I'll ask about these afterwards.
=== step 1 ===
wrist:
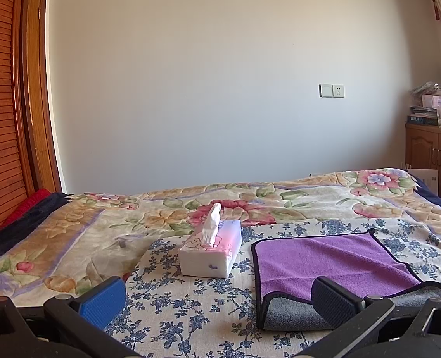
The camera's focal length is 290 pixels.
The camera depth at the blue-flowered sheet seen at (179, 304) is 41.5 centimetres.
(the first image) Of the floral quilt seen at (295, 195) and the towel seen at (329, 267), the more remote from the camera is the floral quilt.
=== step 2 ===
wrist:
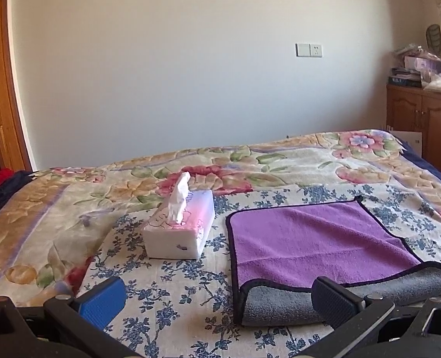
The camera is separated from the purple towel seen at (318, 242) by 43.6 centimetres.
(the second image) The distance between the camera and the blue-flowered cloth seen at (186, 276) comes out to 39.3 centimetres.
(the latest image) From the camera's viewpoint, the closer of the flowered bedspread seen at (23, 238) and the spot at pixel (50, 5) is the flowered bedspread seen at (23, 238).
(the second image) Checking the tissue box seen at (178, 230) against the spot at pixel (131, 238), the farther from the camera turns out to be the spot at pixel (131, 238).
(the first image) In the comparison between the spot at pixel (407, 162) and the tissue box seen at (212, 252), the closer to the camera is the tissue box seen at (212, 252).
